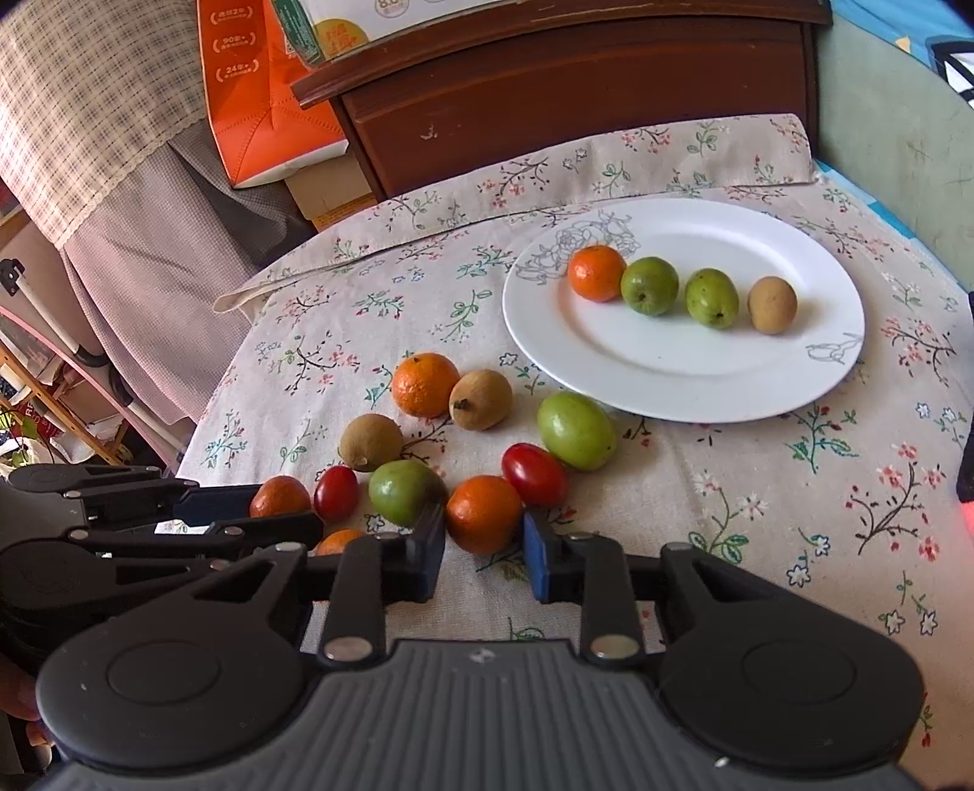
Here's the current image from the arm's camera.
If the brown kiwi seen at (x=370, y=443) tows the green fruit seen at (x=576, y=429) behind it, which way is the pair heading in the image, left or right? Left
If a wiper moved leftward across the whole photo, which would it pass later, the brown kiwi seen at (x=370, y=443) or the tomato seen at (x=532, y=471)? The brown kiwi
